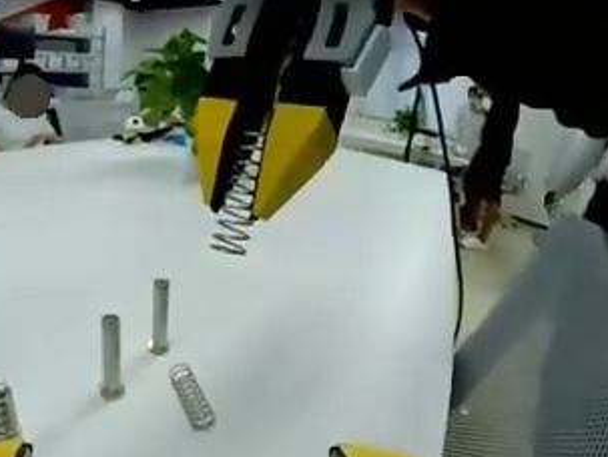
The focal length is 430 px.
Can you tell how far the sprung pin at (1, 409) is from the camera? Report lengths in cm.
About 15 cm

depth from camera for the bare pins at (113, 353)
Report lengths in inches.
About 9 in

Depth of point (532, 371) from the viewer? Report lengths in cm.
About 26 cm

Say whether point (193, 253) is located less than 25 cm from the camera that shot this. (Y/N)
N

